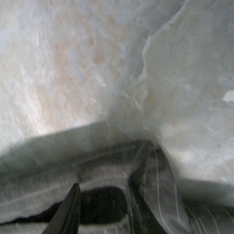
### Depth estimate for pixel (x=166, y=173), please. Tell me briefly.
97 mm or so.

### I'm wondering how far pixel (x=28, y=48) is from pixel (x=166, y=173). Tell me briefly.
130 mm or so.

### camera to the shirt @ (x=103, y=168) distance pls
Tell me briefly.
About 98 mm from the camera.

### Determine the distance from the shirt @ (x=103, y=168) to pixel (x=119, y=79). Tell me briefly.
About 62 mm, straight-line.

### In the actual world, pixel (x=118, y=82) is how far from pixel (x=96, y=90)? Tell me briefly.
About 17 mm apart.

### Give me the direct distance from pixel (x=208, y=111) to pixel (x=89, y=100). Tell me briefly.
Somewhere around 80 mm.

